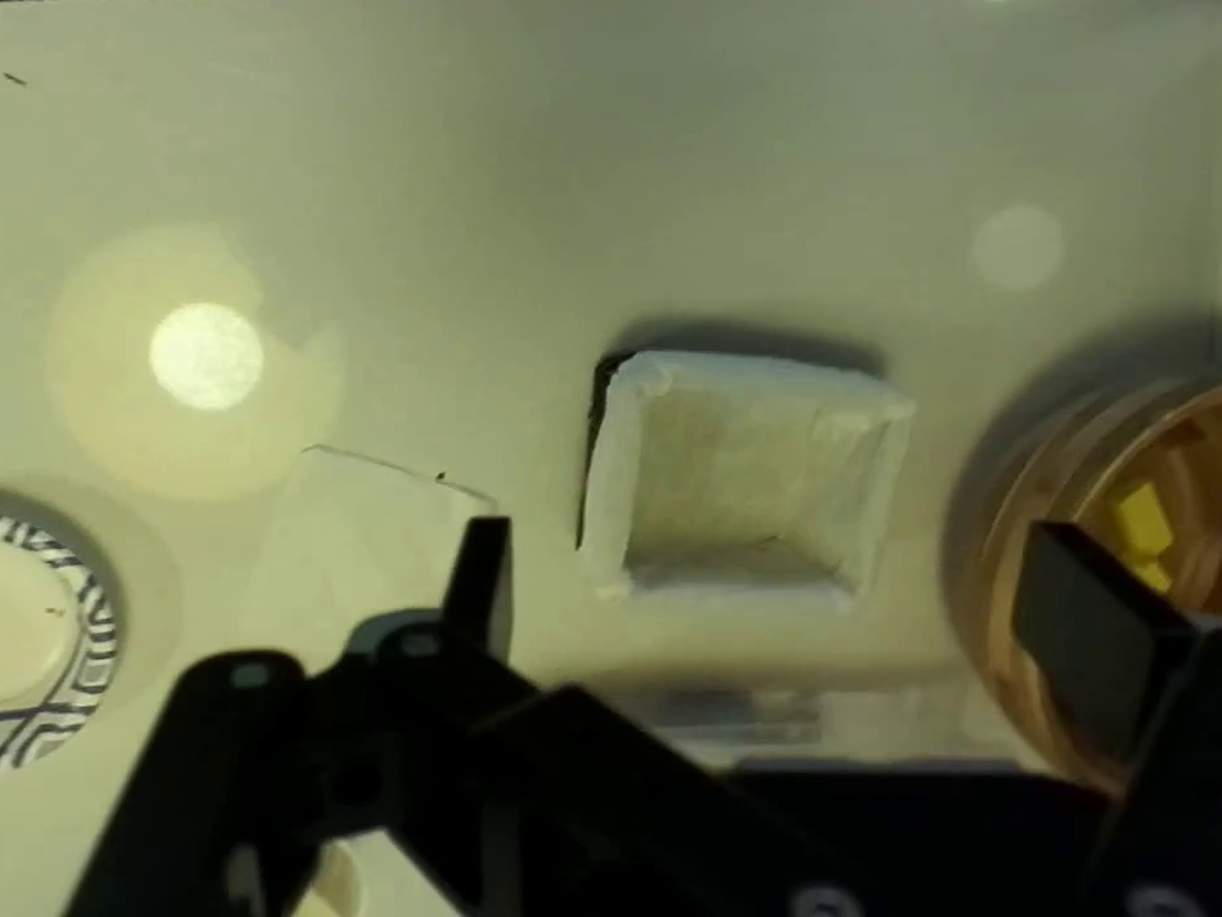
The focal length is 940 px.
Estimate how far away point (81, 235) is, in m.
0.487
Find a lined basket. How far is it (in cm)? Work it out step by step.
Location: (747, 484)
Edge pixels: (737, 596), (754, 357)
Apparent size = sqrt((754 - 737)^2 + (596 - 357)^2) = 240 px
Real size: about 14.7 cm
Depth = focal length * real size / apparent size = 940 * 14.7 / 240 = 57.6 cm
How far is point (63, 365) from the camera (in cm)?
50.0
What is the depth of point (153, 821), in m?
0.085
